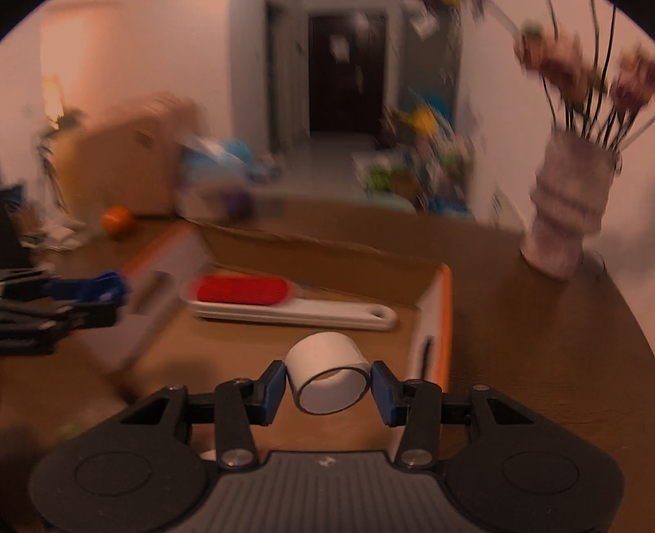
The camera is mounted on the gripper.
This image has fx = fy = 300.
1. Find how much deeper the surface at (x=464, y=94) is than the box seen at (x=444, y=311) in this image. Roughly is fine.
Close to 62 in.
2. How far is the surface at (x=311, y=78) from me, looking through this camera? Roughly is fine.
I'd say 144 in.
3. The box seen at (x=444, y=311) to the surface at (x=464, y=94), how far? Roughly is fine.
Close to 95 in.
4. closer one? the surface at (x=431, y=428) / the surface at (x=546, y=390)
The surface at (x=431, y=428) is in front.
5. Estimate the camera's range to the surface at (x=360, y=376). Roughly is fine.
Somewhere near 5 in.
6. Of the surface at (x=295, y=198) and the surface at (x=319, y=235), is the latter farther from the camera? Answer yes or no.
no
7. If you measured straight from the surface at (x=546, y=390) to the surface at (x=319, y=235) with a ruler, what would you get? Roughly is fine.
I get 15 in.
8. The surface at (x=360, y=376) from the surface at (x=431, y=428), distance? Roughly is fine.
Around 3 in.
